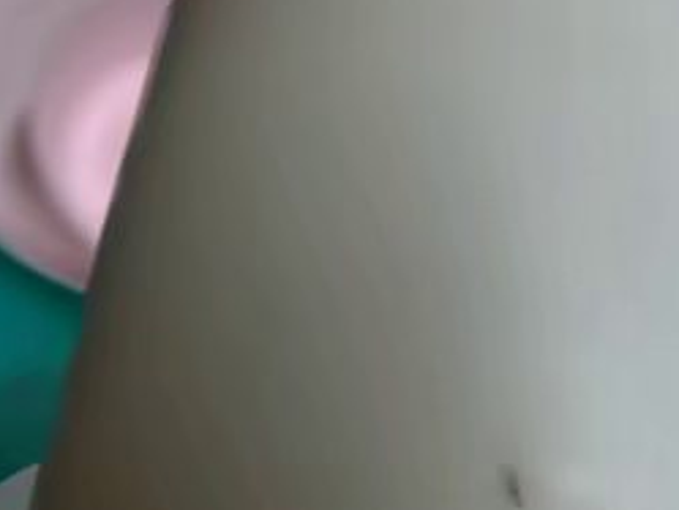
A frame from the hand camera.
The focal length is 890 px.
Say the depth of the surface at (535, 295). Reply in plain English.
In camera coordinates, the surface at (535, 295) has a depth of 63 millimeters.
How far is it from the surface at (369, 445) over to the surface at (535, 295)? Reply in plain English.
The surface at (535, 295) lies at a distance from the surface at (369, 445) of about 16 millimeters.
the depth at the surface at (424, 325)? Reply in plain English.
The surface at (424, 325) lies at roughly 62 millimeters from the camera.
